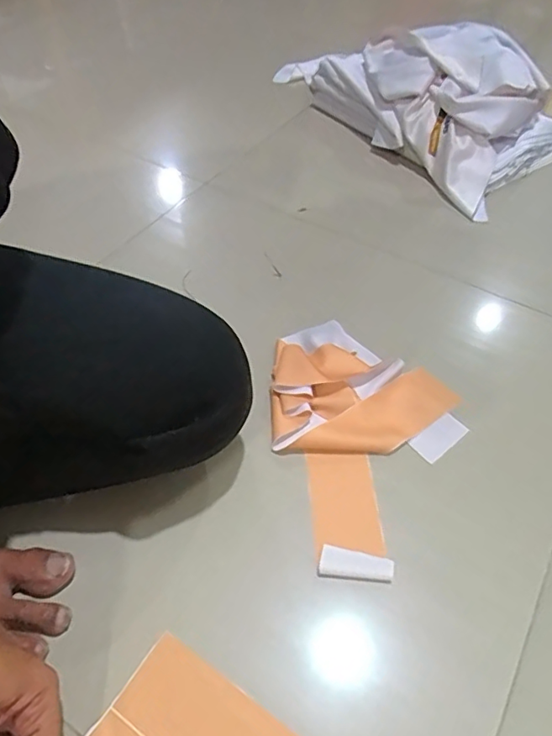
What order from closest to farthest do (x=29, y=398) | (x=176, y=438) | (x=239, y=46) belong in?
(x=29, y=398)
(x=176, y=438)
(x=239, y=46)

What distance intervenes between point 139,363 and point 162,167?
1968mm

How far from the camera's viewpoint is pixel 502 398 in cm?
67.8

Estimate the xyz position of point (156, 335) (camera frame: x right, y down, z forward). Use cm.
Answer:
(-9.7, -2.6, 43.8)

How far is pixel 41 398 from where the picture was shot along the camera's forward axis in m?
0.376

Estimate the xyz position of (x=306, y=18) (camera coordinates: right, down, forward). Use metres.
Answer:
(0.091, -1.054, 1.585)

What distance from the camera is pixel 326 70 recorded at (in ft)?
3.027

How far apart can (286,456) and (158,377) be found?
0.542ft

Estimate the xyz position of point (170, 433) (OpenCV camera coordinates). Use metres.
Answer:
(-0.079, 0.049, 0.406)

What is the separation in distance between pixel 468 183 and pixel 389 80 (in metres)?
0.214

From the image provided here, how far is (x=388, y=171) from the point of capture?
87.3cm

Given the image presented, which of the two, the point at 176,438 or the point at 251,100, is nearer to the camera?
the point at 176,438

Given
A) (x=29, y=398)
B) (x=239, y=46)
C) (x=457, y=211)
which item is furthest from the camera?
(x=239, y=46)

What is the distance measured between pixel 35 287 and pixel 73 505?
0.209 m

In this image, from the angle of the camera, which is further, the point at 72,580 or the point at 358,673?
the point at 358,673

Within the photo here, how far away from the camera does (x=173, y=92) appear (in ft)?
6.643

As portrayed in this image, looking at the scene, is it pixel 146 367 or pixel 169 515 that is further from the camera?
pixel 169 515

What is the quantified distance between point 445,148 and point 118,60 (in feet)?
5.766

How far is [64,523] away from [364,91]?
787 millimetres

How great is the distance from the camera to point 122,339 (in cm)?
42.5

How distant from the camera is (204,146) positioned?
206.4 cm

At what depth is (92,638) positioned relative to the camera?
434mm

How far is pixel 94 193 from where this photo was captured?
2.184 m
